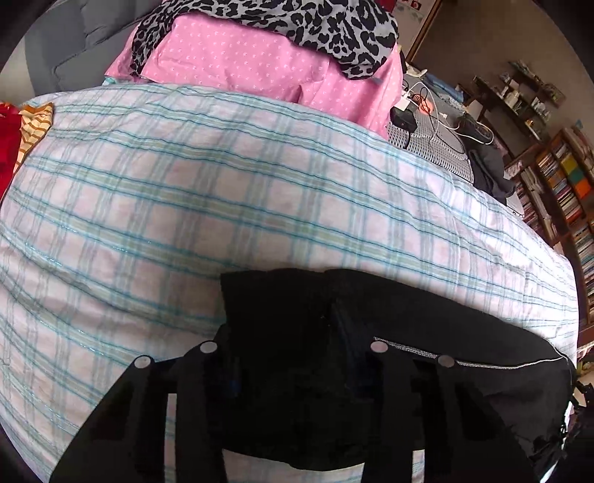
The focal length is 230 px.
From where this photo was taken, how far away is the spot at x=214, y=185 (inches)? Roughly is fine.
5 in.
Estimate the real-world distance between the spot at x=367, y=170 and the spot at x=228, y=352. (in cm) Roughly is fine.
15 cm.
